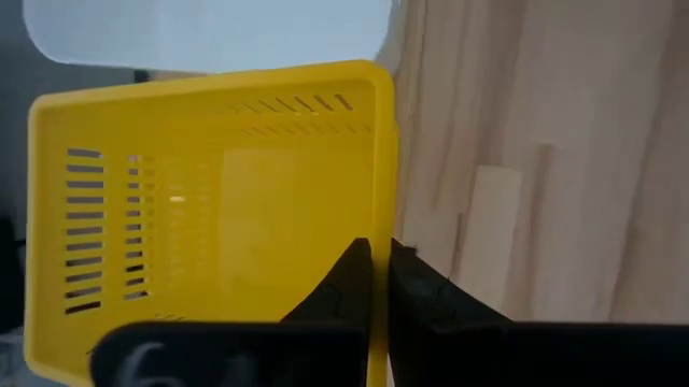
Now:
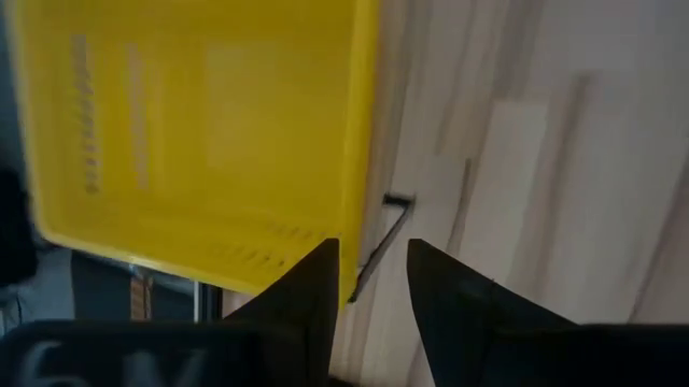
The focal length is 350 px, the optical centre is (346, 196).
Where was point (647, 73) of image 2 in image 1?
[594, 144]
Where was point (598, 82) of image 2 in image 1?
[557, 150]
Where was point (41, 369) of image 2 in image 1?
on the gripper
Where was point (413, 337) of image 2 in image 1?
hidden
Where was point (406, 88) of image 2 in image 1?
[404, 157]
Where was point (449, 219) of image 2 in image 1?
[447, 264]
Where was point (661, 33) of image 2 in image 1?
[600, 114]
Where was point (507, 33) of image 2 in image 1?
[483, 113]
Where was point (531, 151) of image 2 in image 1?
[510, 205]
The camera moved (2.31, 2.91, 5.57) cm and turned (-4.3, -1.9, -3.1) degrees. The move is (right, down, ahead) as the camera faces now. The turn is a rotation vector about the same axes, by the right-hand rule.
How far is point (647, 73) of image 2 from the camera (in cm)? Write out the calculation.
Match in image 1: (594, 144)
Lens distortion: small
Corrected for the turn = (594, 144) rotated by (4.3, 1.9, 3.1) degrees = (619, 130)
Parallax in y = 130 - 73 = 57 px
Pixels from centre = 130 - 196 = -66 px
Depth = (focal length * move down - pixels from centre * move ahead) / parallax = (350 * 2.91 - (-66) * 5.57) / 57 = (1018.5 - (-367.62)) / 57 = 1386.12 / 57 = 24.3 cm
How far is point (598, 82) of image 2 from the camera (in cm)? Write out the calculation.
Match in image 1: (557, 150)
Lens distortion: small
Corrected for the turn = (557, 150) rotated by (4.3, 1.9, 3.1) degrees = (579, 134)
Parallax in y = 134 - 82 = 52 px
Pixels from centre = 134 - 196 = -62 px
Depth = (focal length * move down - pixels from centre * move ahead) / parallax = (350 * 2.91 - (-62) * 5.57) / 52 = (1018.5 - (-345.34)) / 52 = 1363.84 / 52 = 26.2 cm
